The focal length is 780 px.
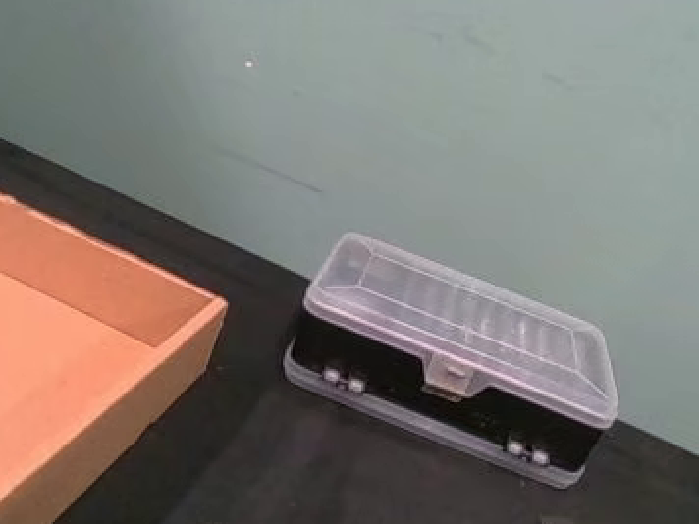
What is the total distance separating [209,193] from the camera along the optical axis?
2.579ft

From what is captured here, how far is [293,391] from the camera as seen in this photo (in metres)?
0.373

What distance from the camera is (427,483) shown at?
347 millimetres

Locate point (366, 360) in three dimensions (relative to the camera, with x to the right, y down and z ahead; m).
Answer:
(0.008, 0.046, 0.362)

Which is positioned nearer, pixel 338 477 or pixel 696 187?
pixel 338 477

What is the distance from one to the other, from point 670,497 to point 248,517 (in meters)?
0.236

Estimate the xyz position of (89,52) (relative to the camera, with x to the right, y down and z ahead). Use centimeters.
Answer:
(-26.1, -21.1, 77.3)

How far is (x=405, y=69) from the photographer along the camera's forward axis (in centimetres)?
68.4

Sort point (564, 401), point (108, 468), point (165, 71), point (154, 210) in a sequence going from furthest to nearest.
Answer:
point (165, 71)
point (154, 210)
point (564, 401)
point (108, 468)

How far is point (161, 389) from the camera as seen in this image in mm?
310

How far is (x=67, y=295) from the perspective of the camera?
36.8cm

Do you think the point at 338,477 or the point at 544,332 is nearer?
the point at 338,477

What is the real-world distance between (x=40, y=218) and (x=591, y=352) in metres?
0.283

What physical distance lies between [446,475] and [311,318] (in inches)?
3.78

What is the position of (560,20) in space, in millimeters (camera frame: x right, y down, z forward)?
(169, -194, 633)

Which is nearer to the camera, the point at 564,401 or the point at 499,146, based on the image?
the point at 564,401

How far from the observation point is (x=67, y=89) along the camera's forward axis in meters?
0.797

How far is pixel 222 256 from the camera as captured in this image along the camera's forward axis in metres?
0.466

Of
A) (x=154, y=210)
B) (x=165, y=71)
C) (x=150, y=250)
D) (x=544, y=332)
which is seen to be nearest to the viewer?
(x=544, y=332)

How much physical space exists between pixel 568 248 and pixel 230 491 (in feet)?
1.542

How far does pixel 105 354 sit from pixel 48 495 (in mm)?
110

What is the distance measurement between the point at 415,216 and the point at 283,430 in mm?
410

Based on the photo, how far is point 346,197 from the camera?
742mm
